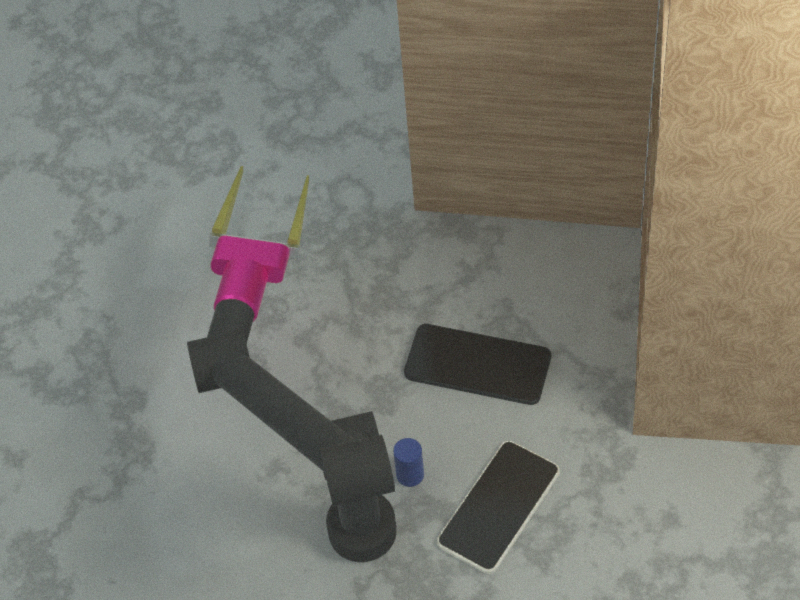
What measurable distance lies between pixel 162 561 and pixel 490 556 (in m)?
0.350

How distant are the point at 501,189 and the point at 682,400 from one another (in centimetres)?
35.8

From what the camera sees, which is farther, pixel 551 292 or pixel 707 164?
pixel 551 292

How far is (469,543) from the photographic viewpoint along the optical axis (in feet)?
6.532

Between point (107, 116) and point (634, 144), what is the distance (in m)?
0.689

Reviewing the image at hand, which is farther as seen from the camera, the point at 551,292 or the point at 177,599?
the point at 551,292

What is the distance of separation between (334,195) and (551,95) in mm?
350

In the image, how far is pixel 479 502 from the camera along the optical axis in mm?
2018

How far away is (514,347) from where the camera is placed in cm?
212.6

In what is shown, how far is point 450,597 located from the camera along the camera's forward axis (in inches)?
77.40

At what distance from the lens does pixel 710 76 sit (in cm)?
156.6

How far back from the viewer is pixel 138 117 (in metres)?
2.361

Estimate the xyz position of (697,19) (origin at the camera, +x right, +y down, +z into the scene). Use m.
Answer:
(0.239, -0.225, 1.511)

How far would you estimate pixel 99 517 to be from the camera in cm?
204.4

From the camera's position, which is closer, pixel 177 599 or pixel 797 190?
pixel 797 190

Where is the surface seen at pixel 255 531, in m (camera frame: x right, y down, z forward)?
(-0.155, 0.249, 2.023)

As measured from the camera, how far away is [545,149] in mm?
2120
